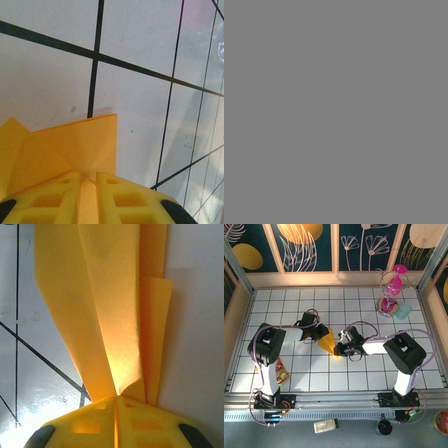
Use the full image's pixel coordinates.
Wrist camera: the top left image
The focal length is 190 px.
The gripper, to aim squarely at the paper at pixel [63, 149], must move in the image up.
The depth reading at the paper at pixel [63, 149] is 8.4 cm.
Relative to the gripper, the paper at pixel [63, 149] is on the left.
